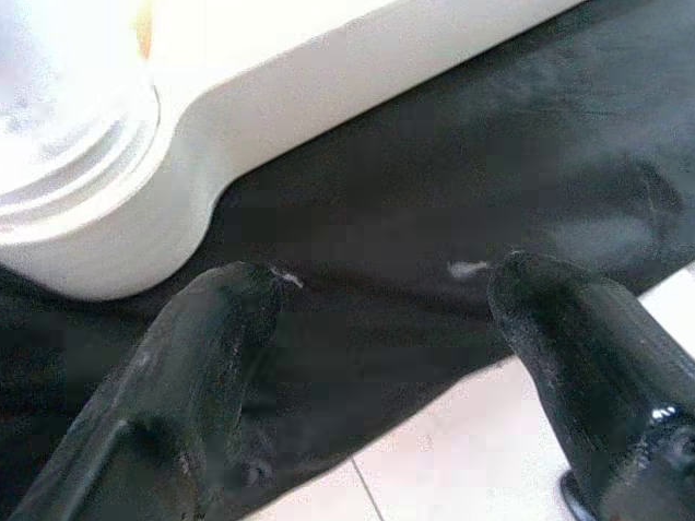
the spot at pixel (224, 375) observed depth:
6.9 centimetres.
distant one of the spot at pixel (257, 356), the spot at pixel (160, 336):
The spot at pixel (257, 356).
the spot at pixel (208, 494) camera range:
6.9 centimetres.
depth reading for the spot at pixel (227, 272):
8.5 centimetres.
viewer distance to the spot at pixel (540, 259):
8.6 centimetres.
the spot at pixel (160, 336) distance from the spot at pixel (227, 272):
2.1 centimetres.
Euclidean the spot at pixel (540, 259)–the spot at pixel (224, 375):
6.2 centimetres.
